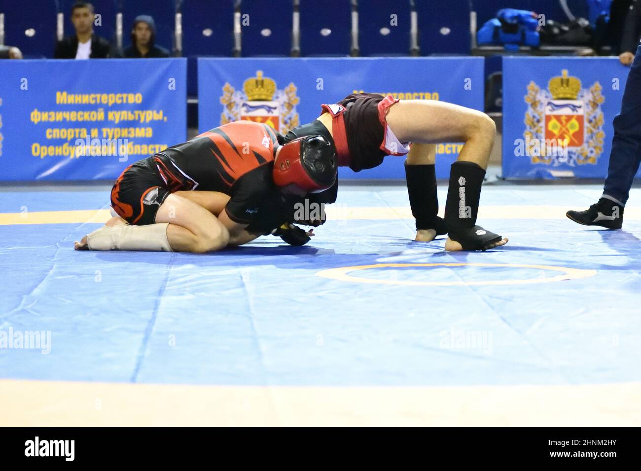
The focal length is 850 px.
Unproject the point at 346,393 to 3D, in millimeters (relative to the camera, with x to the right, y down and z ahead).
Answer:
(64, 391, 2084)

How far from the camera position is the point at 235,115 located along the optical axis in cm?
828

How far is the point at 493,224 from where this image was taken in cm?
548

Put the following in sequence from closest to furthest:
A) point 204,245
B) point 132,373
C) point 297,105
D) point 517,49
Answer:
point 132,373 < point 204,245 < point 297,105 < point 517,49

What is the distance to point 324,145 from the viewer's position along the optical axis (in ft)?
13.4

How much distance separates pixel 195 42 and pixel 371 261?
23.8ft

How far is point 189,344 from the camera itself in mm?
2521

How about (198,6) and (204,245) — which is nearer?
(204,245)

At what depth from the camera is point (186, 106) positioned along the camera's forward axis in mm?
8328

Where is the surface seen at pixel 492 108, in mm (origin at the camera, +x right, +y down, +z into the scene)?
(1977, -1456, 9703)

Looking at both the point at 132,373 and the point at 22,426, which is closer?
the point at 22,426

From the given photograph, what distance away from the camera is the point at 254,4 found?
418 inches

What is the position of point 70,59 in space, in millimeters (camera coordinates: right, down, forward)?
(-2413, -1698, 8172)

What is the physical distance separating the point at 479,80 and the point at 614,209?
341cm

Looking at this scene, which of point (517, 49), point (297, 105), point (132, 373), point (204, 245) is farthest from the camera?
point (517, 49)

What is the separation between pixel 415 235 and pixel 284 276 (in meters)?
1.62

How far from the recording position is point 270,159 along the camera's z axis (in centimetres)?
421

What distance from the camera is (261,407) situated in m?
1.99

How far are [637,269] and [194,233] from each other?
2.12 m

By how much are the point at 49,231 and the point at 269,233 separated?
1625 millimetres

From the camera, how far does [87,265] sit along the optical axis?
13.0 ft

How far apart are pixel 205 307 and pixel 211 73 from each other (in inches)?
224

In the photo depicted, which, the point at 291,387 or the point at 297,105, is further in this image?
the point at 297,105
